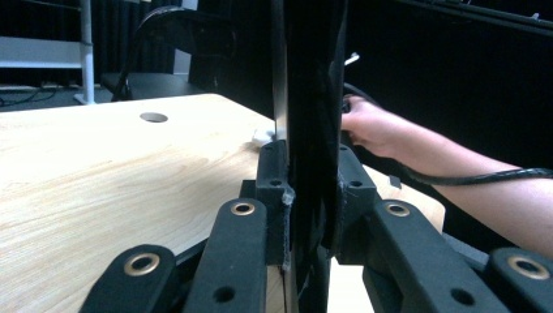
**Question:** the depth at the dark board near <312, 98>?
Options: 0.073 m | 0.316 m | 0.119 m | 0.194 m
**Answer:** 0.073 m

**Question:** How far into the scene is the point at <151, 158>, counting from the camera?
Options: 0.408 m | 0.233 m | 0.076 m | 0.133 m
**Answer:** 0.408 m

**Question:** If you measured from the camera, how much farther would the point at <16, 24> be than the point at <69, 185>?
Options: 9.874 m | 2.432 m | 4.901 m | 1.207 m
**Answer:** 1.207 m

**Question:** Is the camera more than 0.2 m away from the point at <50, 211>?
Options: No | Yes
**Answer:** Yes

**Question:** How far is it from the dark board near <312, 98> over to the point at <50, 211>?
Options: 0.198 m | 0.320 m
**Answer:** 0.320 m

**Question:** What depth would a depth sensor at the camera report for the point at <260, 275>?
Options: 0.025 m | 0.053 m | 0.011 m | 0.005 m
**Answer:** 0.053 m

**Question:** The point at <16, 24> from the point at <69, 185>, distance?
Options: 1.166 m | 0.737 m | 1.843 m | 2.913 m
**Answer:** 1.843 m

